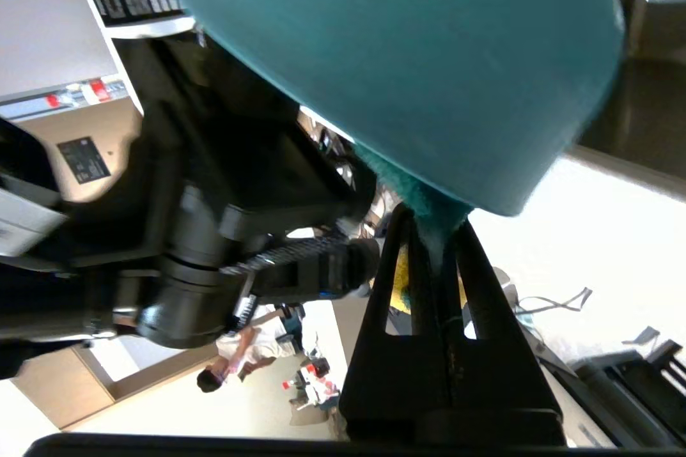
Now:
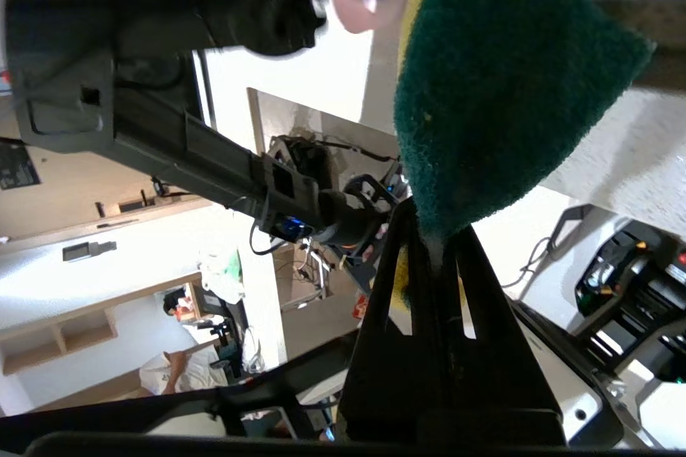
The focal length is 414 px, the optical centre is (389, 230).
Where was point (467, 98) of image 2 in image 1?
moved
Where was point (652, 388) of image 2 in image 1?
out of view
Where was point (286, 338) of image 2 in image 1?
[340, 333]
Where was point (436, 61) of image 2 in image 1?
moved
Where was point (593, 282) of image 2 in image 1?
hidden
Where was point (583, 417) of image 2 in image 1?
out of view
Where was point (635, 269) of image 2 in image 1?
out of view
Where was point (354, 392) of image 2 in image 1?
on the gripper
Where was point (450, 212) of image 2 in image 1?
on the gripper
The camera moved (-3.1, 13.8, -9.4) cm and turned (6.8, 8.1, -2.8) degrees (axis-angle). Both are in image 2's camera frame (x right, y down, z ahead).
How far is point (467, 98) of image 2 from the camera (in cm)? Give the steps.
In image 1: it moved, so can't triangulate
Depth by eye ≈ 9.2 cm
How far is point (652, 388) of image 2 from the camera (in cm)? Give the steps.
In image 1: out of view, so can't triangulate
Depth by eye ≈ 100.2 cm
